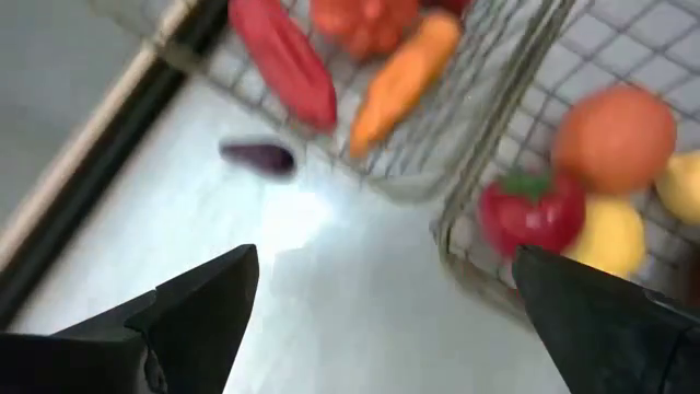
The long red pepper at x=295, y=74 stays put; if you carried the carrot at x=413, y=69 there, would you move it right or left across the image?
left
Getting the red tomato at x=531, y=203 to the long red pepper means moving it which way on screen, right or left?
left
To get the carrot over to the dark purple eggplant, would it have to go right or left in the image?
left
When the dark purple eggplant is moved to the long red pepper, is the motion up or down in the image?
up
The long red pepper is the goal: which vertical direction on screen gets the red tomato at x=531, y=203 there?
up
